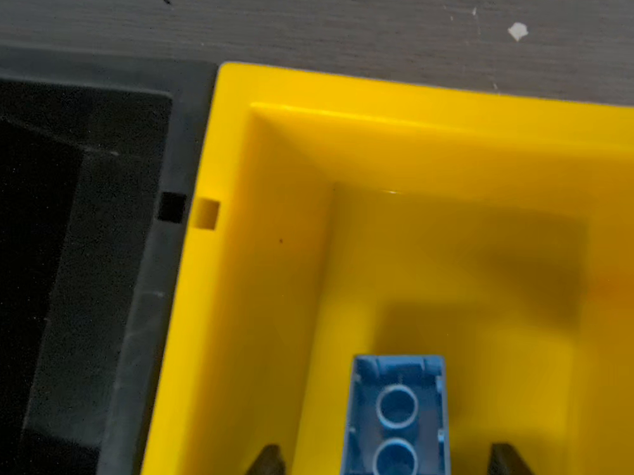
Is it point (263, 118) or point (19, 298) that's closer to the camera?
Point (263, 118).

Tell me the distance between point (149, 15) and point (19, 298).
About 13.3 cm.

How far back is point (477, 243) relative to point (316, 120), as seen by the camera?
About 5.3 cm.

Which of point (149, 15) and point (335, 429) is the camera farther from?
Point (149, 15).

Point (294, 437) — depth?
About 16.8 cm.

